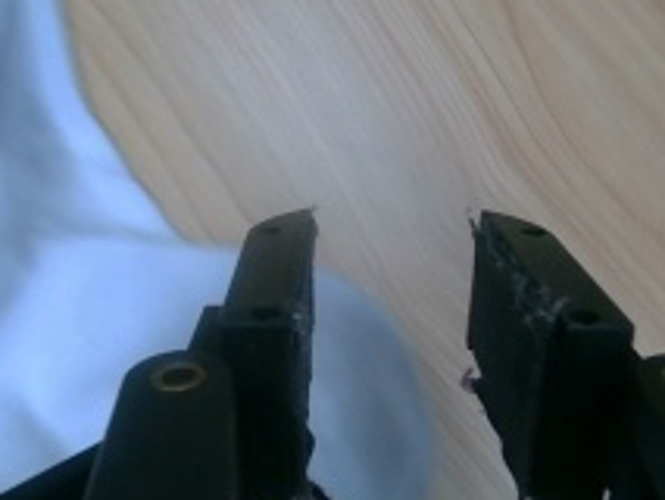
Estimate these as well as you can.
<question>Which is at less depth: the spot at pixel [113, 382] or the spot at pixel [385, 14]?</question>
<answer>the spot at pixel [113, 382]</answer>
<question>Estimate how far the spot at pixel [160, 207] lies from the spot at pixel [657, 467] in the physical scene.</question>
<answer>approx. 12.3 cm</answer>
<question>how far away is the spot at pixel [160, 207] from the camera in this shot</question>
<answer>approx. 15.9 cm</answer>
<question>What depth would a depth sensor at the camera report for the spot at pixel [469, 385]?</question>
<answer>approx. 16.0 cm</answer>
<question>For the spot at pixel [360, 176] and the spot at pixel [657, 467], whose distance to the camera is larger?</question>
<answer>the spot at pixel [360, 176]</answer>
